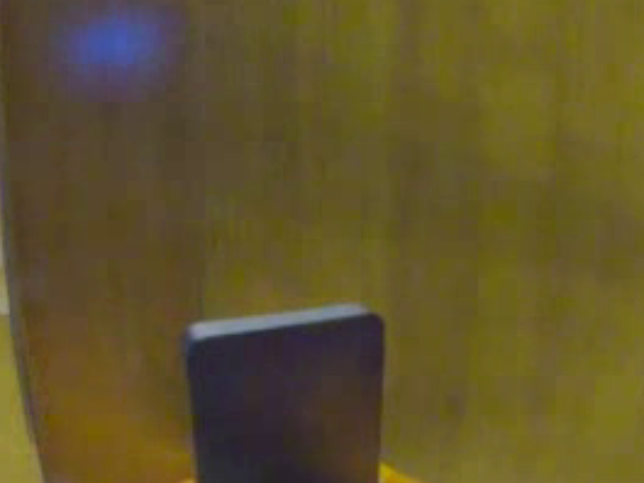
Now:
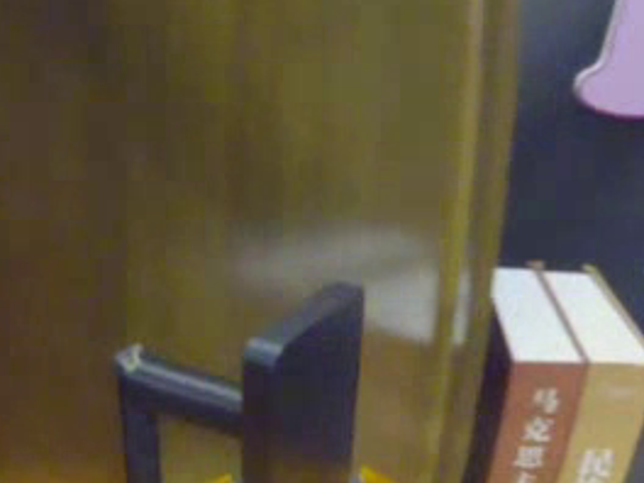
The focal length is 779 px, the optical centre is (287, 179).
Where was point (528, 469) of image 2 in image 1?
out of view
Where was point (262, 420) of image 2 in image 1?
on the gripper
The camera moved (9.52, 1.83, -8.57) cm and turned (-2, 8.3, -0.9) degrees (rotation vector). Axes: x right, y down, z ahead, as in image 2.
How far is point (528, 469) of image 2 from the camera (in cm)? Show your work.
In image 1: out of view, so can't triangulate
Estimated depth ≈ 41.5 cm
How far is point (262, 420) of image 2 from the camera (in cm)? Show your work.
In image 1: it moves with the camera, so can't triangulate
Estimated depth ≈ 10.8 cm
